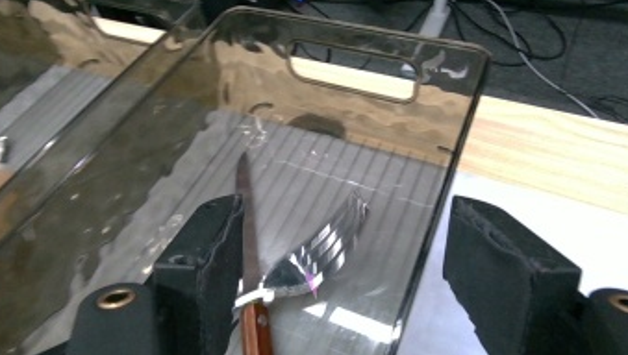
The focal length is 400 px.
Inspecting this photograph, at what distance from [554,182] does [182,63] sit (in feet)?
0.756

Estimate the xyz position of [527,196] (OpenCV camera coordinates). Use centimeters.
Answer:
(12.3, 1.1, 23.5)

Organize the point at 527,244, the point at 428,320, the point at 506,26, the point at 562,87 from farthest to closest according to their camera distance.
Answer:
the point at 506,26, the point at 562,87, the point at 428,320, the point at 527,244

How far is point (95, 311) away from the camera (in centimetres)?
6.1

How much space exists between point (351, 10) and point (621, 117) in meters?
0.965

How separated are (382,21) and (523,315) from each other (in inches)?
62.26

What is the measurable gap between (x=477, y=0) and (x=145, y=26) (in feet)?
4.995

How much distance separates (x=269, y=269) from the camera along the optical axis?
21.7cm

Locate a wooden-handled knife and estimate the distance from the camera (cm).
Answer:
(256, 341), 18.4 cm

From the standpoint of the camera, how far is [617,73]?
4.109 feet

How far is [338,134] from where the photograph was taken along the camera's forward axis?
0.896 ft

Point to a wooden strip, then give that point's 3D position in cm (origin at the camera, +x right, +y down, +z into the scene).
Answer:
(562, 158), at (15.9, -1.2, 26.1)

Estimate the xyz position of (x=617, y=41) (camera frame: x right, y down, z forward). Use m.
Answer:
(0.984, -0.440, 1.337)

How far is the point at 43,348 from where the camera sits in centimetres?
18.6

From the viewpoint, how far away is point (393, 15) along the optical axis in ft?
5.021

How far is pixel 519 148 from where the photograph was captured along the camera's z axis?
26.7 centimetres

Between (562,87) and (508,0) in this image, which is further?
(508,0)

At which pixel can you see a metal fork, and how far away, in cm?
(326,250), 22.2 cm

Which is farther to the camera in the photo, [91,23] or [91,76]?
[91,76]

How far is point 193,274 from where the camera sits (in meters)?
0.068
